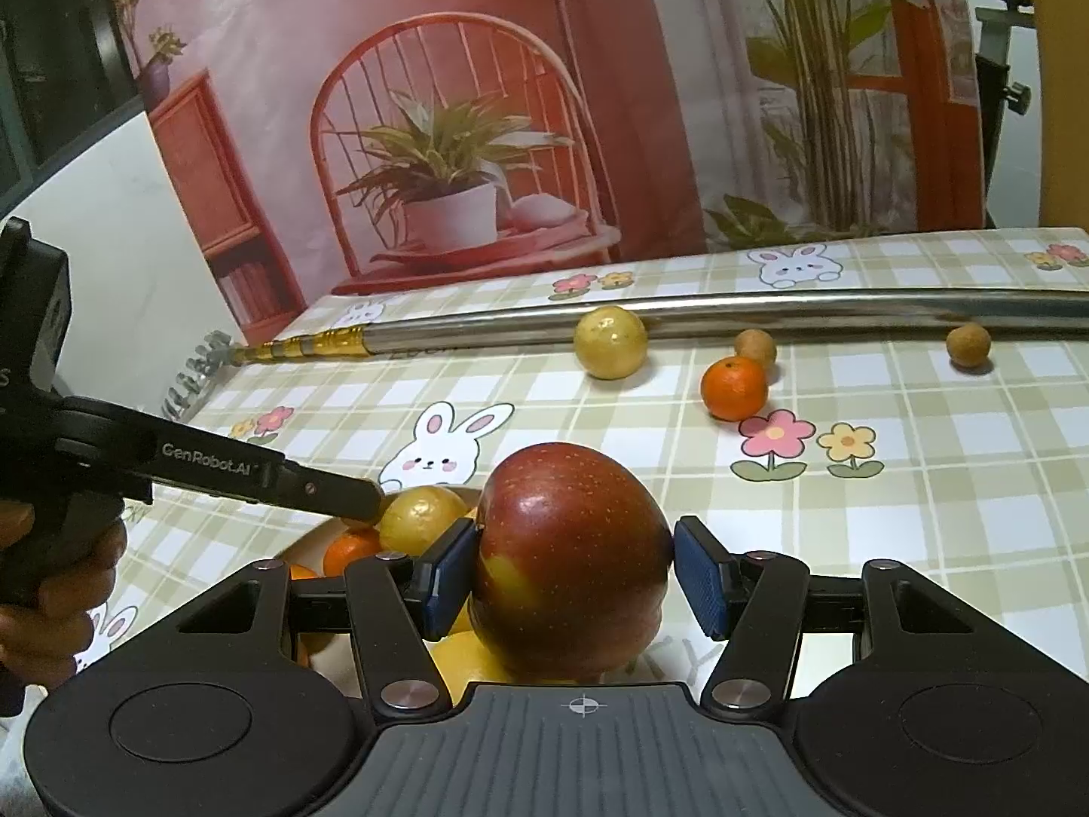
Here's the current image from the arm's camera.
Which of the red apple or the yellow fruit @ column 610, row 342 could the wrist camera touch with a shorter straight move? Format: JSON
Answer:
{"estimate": "the red apple"}
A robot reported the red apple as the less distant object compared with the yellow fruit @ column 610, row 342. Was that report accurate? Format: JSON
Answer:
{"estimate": "yes"}
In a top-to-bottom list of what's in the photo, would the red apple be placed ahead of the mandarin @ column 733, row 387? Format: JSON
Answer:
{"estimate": "no"}
